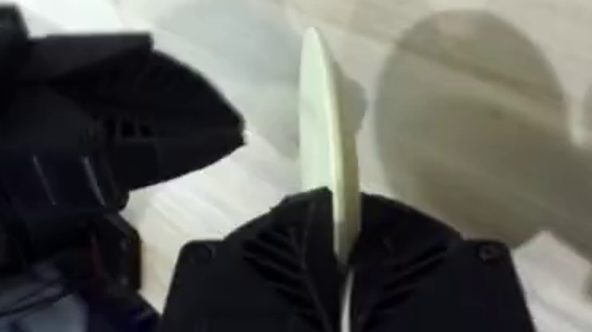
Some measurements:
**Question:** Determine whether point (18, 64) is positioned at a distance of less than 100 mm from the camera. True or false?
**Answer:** false

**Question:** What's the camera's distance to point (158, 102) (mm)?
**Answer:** 254 mm, roughly.

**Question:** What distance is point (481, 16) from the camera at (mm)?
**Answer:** I'd say 243 mm.

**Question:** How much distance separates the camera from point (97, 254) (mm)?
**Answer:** That's 581 mm.

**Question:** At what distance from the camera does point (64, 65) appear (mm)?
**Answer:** About 259 mm from the camera.

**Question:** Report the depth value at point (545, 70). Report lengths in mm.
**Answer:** About 229 mm.

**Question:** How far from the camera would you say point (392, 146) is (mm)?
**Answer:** It's 299 mm away.

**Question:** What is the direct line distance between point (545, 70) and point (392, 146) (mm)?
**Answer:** Around 91 mm, point to point.

